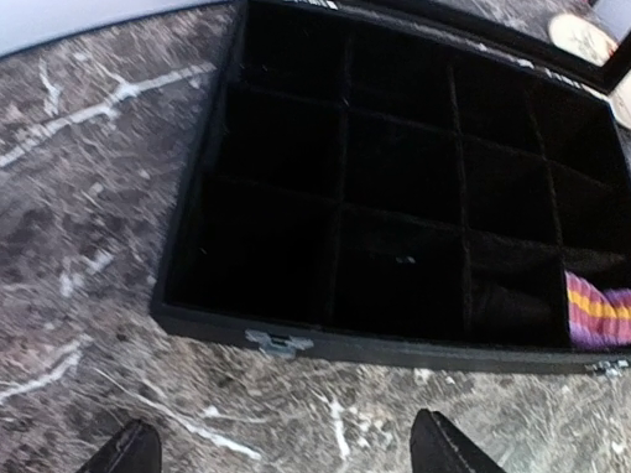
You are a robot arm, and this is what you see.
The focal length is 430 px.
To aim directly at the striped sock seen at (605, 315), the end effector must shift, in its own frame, down.
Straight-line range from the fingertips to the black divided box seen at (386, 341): 12 centimeters.
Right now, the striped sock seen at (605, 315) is 29 centimeters from the gripper tips.
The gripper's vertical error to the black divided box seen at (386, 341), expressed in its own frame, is 5 centimeters down.
